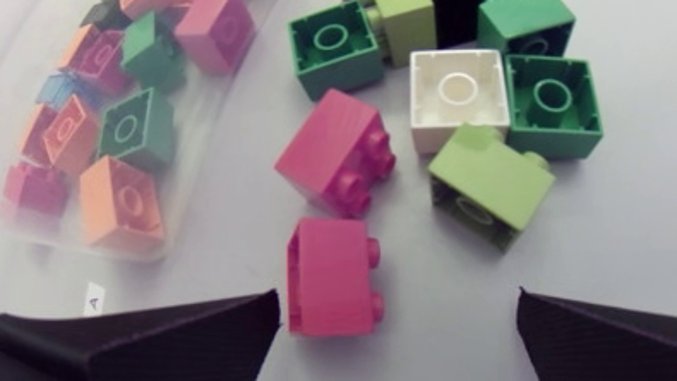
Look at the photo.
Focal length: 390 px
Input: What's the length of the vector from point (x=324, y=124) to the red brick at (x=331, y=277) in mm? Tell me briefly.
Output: Looks like 47 millimeters.
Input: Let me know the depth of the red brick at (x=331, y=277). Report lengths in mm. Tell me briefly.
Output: 98 millimeters, roughly.
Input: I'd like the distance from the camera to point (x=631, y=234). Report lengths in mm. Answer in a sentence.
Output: Its depth is about 108 millimeters.
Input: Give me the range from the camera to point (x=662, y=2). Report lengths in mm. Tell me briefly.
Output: About 136 millimeters.
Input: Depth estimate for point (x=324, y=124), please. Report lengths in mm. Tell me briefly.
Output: Roughly 119 millimeters from the viewpoint.
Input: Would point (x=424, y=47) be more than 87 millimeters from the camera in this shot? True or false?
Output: True.
